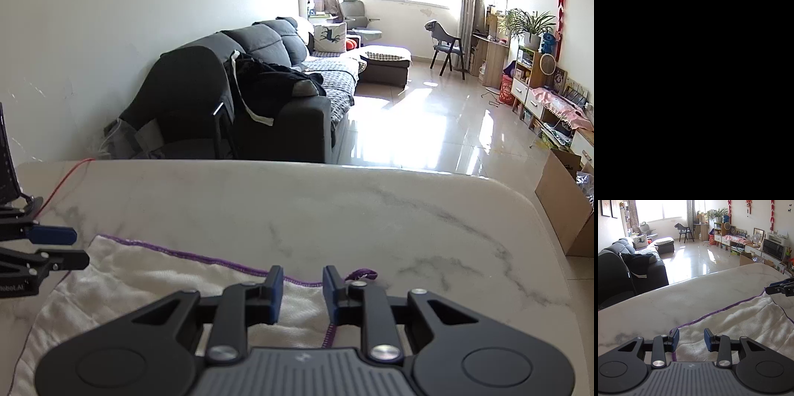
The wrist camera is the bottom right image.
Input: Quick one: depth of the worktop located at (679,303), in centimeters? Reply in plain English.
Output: Measured from the camera, the worktop located at (679,303) is 26.6 cm away.
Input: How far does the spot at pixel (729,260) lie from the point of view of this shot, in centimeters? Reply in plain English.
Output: The camera is separated from the spot at pixel (729,260) by 237.3 cm.
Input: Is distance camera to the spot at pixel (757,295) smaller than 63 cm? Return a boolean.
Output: true
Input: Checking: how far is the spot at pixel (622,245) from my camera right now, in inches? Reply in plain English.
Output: Along the camera's viewing axis, the spot at pixel (622,245) is 61.6 in out.
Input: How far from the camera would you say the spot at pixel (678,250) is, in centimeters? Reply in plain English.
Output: From where the picture was taken, the spot at pixel (678,250) is about 309.1 cm away.
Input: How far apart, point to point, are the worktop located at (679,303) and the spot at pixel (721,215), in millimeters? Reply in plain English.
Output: As the crow flies, the worktop located at (679,303) to the spot at pixel (721,215) is 3442 mm.
